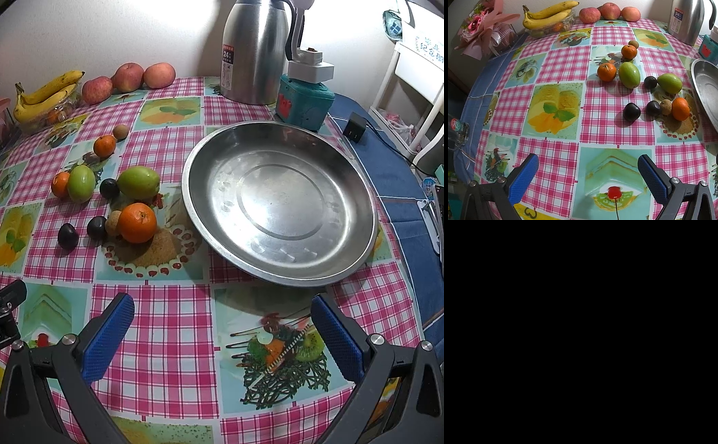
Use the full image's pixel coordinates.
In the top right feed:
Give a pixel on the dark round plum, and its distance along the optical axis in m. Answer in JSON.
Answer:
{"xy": [631, 111], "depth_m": 0.170}

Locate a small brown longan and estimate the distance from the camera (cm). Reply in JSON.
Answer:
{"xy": [666, 107], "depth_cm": 16.1}

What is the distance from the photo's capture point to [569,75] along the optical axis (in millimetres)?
252

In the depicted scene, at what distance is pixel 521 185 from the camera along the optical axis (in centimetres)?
6.7

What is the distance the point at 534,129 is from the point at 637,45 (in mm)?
299

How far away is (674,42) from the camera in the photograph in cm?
25.2

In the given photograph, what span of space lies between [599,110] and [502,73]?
14.23 inches

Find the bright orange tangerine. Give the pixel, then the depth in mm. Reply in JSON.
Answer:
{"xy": [680, 109], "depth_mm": 143}

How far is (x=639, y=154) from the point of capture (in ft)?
0.52

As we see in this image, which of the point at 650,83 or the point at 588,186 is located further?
the point at 650,83

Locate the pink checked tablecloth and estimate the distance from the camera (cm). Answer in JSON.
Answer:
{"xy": [604, 126], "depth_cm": 18.8}

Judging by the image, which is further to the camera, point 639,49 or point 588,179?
point 639,49

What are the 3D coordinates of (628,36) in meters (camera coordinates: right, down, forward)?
(0.129, -0.219, 0.282)

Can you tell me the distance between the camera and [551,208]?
0.14m

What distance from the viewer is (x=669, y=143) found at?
15.3 cm

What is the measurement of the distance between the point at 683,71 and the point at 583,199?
345mm

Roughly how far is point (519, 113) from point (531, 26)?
1.064 ft

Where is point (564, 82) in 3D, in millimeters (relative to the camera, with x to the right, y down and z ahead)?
(-40, -58, 245)

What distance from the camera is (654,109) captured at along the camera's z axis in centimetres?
16.7

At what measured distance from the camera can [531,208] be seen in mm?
138

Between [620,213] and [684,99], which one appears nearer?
[620,213]
